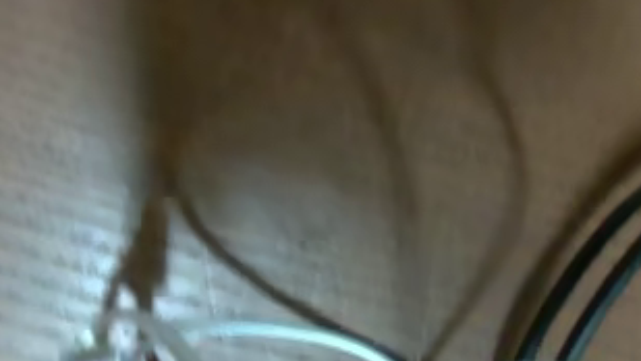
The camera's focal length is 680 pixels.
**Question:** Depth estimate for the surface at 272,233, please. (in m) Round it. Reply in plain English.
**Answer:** Looks like 0.16 meters.

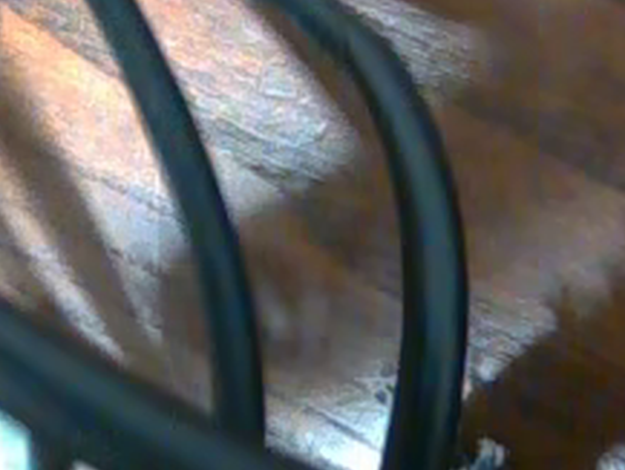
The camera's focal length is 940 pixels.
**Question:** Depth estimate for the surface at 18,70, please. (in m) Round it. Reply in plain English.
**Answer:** Looks like 0.11 meters.

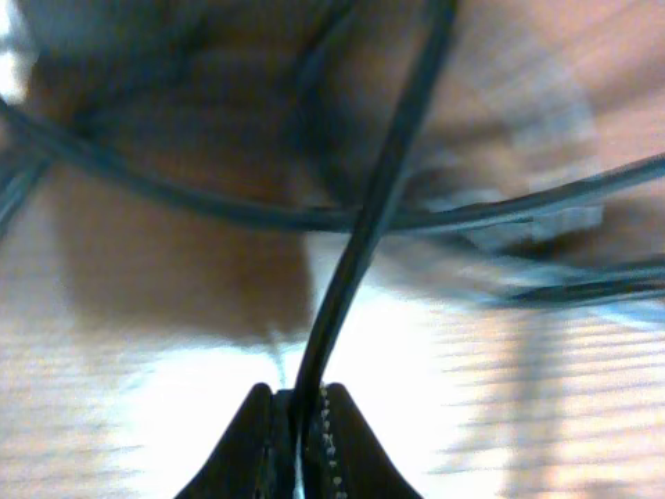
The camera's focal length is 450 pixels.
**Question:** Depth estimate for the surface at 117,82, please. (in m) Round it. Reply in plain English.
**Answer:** Looks like 0.08 meters.

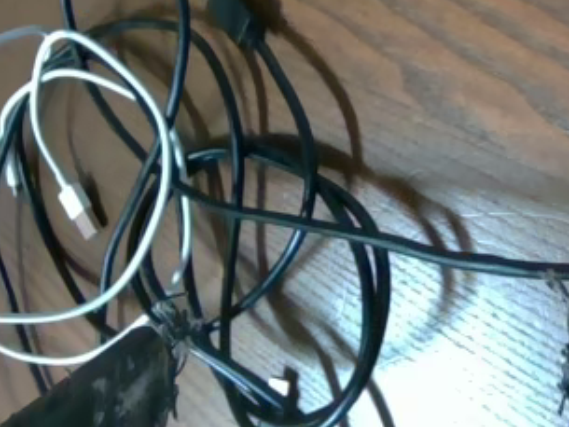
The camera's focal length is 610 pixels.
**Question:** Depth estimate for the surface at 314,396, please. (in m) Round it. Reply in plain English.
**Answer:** Looks like 0.25 meters.

